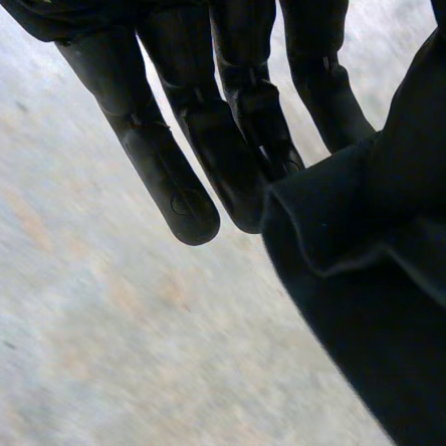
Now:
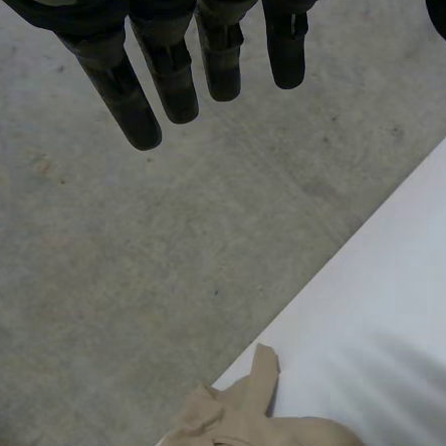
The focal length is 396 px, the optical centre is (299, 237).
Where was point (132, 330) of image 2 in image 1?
out of view
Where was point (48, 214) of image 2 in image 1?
[165, 343]
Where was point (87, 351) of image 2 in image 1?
out of view
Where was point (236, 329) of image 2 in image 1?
out of view
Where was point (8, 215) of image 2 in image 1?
[126, 339]
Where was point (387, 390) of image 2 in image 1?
out of view
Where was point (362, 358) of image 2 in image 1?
out of view
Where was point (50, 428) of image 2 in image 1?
out of view
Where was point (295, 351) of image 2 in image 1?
out of view
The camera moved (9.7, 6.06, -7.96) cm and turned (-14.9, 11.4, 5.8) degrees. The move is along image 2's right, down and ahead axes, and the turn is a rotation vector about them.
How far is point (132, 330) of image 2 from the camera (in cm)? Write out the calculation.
Same point in image 1: out of view, so can't triangulate
Estimated depth ≈ 59.7 cm
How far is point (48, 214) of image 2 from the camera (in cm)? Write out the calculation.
Same point in image 1: (165, 343)
Lens distortion: small
Corrected for the turn = (165, 343) rotated by (14.9, -11.4, -5.8) degrees = (84, 260)
Disparity in y = 260 - 214 = 46 px
Pixels from centre = 260 - 237 = 23 px
Depth = (focal length × move down - pixels from centre × move ahead) / disparity = (396 × 6.06 - 23 × (-7.96)) / 46 = (2399.76 - (-183.08)) / 46 = 2582.84 / 46 = 56.1 cm
